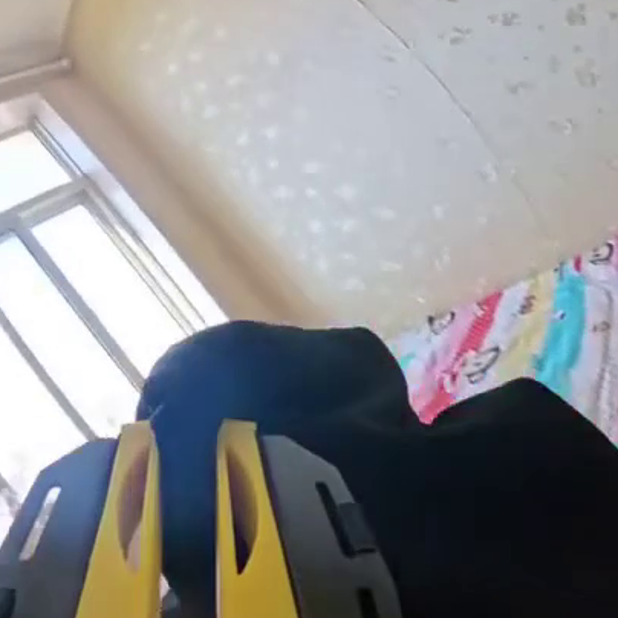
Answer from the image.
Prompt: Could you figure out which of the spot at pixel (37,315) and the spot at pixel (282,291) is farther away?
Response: spot at pixel (282,291)

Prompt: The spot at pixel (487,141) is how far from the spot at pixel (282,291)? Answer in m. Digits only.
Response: 1.22

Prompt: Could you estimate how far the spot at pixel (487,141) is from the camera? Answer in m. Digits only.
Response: 1.44

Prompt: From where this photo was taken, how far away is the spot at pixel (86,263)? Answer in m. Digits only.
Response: 2.03

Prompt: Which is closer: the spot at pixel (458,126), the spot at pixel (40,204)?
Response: spot at pixel (458,126)

